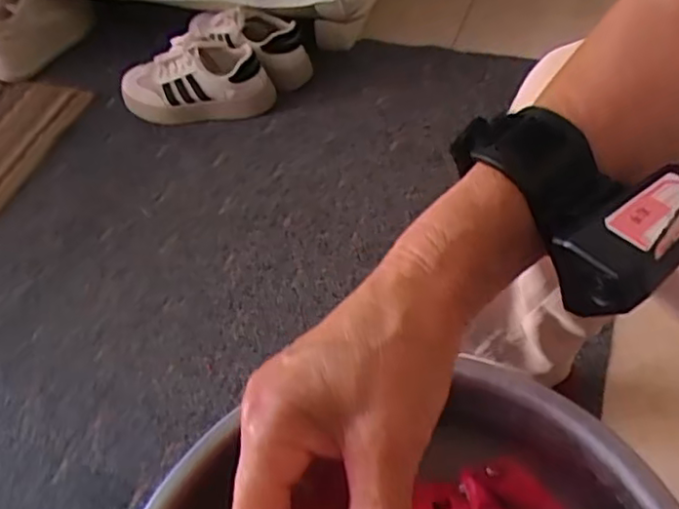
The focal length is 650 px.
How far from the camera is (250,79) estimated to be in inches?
41.63

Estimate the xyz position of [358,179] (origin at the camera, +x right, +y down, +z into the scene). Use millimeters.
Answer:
(29, -115, 1005)

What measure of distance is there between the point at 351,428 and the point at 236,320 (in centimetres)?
65.1

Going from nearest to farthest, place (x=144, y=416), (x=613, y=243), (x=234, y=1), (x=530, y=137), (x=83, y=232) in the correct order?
(x=613, y=243) < (x=530, y=137) < (x=144, y=416) < (x=83, y=232) < (x=234, y=1)

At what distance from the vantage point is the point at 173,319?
861 millimetres

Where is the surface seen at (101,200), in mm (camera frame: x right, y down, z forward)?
(-370, -84, 1012)

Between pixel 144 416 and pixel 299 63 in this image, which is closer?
pixel 144 416

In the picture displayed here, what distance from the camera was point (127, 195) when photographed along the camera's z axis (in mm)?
1012

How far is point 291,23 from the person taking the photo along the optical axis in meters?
1.10

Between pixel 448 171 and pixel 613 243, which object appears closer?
pixel 613 243

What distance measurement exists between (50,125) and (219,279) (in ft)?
1.54

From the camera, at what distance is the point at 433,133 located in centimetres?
104.8

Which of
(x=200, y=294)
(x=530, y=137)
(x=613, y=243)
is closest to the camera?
(x=613, y=243)

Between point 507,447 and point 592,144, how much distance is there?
272 millimetres

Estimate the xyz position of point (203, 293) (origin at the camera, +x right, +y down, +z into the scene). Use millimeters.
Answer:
(-187, 53, 893)

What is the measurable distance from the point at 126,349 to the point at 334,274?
0.937ft

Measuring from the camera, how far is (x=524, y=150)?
0.850 feet

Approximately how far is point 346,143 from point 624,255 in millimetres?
832

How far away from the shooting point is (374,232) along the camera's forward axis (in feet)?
3.02

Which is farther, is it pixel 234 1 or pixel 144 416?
pixel 234 1

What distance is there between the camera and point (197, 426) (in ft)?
2.50

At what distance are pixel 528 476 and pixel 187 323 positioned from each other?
20.49 inches

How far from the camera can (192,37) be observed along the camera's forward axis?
3.417ft
